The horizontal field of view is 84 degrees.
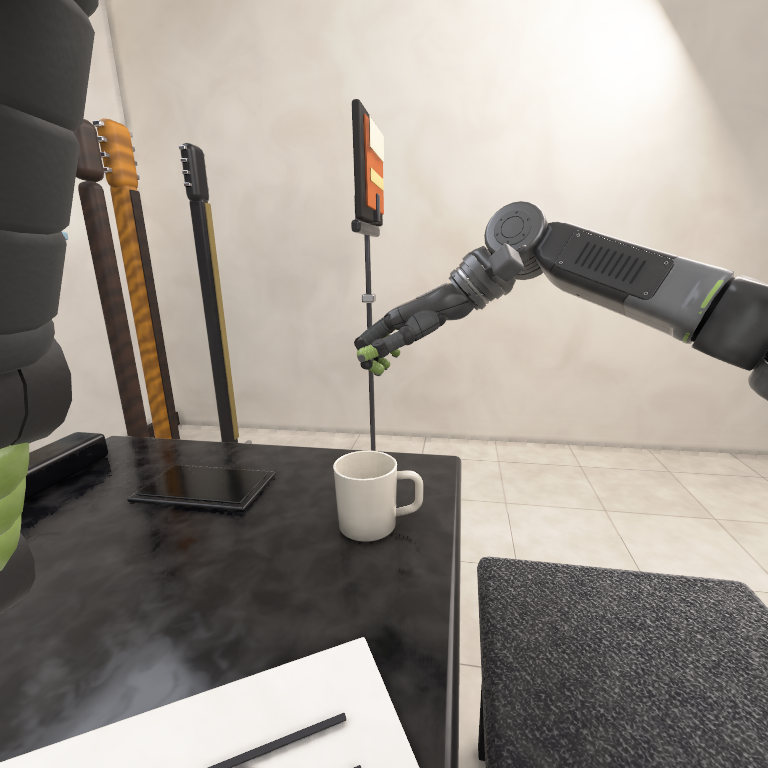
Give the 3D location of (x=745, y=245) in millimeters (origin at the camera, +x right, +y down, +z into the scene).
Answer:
(1889, -724, 2234)

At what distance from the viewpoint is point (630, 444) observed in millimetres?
2625

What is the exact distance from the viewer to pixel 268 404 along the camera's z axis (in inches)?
117.77

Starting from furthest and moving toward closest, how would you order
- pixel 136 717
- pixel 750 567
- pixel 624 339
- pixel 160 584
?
pixel 624 339, pixel 750 567, pixel 160 584, pixel 136 717

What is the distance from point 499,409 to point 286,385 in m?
1.424

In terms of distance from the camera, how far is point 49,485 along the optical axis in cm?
71.7

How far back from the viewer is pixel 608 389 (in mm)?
2558

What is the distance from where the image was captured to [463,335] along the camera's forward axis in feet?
8.597

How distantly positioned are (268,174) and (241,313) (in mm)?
872

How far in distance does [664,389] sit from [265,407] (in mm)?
2528

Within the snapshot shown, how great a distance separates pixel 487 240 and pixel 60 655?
1.997ft

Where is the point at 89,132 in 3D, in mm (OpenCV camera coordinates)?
(-701, -599, 1018)

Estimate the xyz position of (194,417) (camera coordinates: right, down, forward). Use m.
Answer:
(-1.387, 0.245, 3.129)

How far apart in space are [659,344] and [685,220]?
0.663 meters

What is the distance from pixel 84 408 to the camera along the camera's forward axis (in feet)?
7.882

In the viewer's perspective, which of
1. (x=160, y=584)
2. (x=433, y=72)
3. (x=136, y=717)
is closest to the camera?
(x=136, y=717)

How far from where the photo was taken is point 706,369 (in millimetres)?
2432

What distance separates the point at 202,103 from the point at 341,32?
0.900m

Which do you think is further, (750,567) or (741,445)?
(741,445)

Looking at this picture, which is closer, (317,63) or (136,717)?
(136,717)

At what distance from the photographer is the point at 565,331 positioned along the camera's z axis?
2.509 meters

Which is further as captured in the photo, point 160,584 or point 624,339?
point 624,339

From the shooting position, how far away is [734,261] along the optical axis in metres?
2.262
